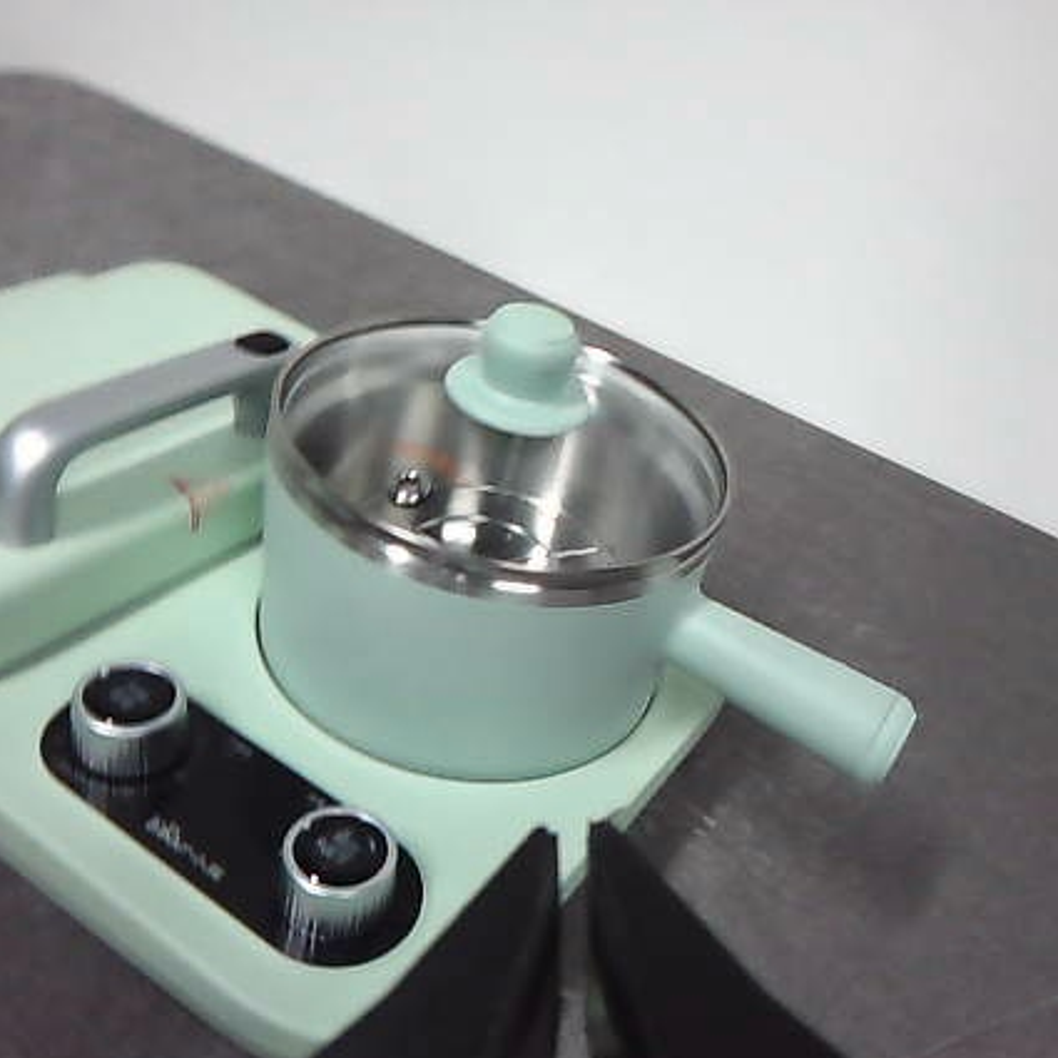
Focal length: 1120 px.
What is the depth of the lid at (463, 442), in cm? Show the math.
True size ≈ 15.3 cm
Endpoints: (274, 415), (725, 481)
Size in pixels = √((725 - 274)² + (481 - 415)²) = 456 px
Distance = focal length · true size / size in pixels = 1120 · 15.3 / 456 = 37.6 cm
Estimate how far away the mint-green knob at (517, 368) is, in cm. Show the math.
True size ≈ 4.2 cm
Endpoints: (517, 304), (517, 434)
Size in pixels = 434 - 304 = 130 px
Distance = focal length · true size / size in pixels = 1120 · 4.2 / 130 = 36.2 cm
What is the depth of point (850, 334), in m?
0.731
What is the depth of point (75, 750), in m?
0.341
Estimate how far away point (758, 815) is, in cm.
46.9
